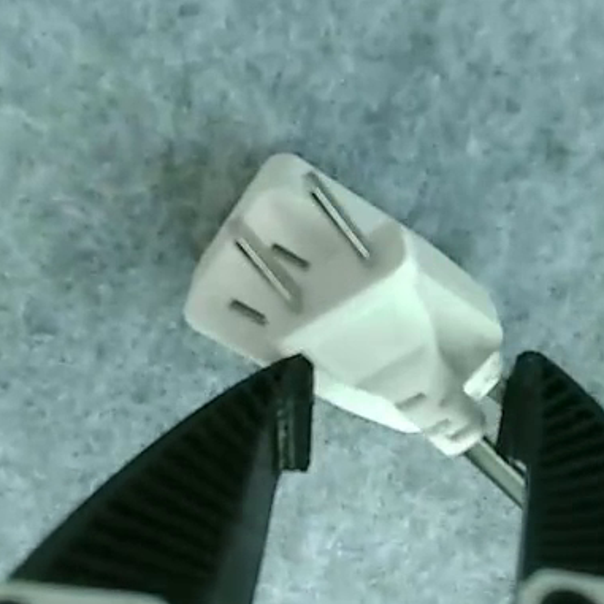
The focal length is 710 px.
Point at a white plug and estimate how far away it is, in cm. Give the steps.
Pixel: (306, 271)
Edge pixels: (221, 229), (497, 382)
Size in pixels = √((497 − 221)² + (382 − 229)²) = 316 px
True size ≈ 5.8 cm
Distance from the camera = focal length × true size ÷ size in pixels = 710 × 5.8 ÷ 316 = 13.0 cm
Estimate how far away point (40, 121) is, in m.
0.121
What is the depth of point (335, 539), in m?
0.159
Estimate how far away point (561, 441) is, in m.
0.103
